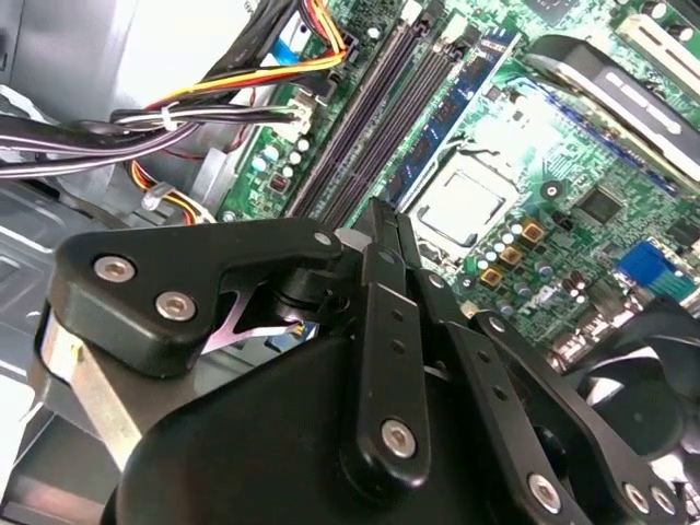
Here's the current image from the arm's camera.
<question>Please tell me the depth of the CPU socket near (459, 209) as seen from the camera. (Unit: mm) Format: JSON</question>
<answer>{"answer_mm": 248}</answer>
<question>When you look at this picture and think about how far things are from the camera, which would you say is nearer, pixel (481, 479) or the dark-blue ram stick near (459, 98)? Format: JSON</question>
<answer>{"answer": "pixel (481, 479)"}</answer>
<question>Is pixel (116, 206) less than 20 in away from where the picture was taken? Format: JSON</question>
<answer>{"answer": true}</answer>
